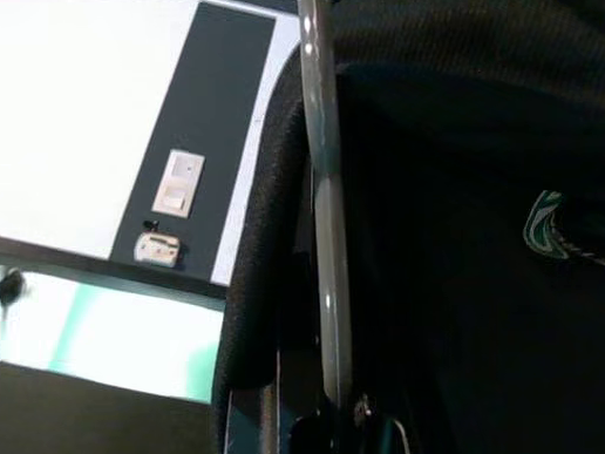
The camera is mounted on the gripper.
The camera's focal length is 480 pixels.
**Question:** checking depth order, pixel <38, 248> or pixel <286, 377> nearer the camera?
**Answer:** Pixel <286, 377>.

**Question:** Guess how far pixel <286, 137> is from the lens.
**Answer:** 8.4 centimeters.

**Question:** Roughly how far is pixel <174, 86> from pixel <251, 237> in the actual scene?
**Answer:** 110.5 centimeters.

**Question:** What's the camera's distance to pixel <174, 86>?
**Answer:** 109.9 centimeters.

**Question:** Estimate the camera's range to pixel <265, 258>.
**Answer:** 8.4 centimeters.

